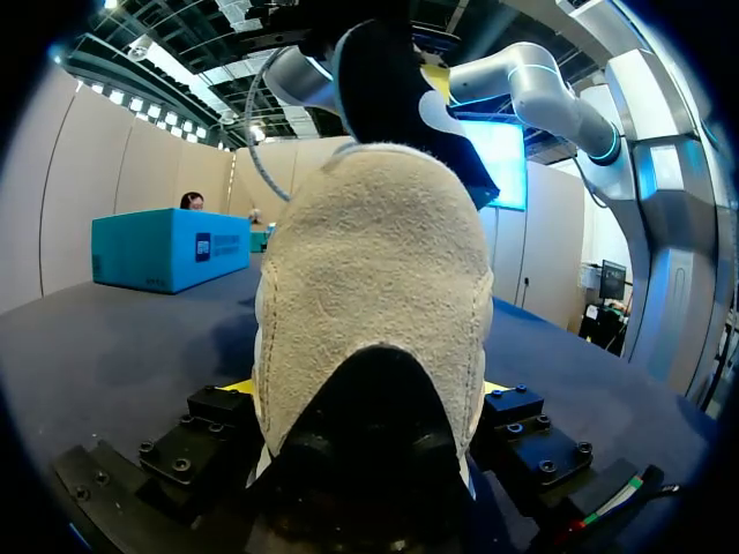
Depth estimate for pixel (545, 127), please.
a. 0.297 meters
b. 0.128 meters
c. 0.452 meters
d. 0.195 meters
a
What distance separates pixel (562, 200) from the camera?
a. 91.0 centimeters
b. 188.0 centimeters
b
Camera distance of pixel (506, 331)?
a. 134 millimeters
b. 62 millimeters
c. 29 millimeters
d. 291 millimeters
d
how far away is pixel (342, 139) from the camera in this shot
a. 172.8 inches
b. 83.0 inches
b
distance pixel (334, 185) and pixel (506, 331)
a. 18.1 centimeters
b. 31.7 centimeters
b
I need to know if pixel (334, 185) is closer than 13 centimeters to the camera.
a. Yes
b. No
a
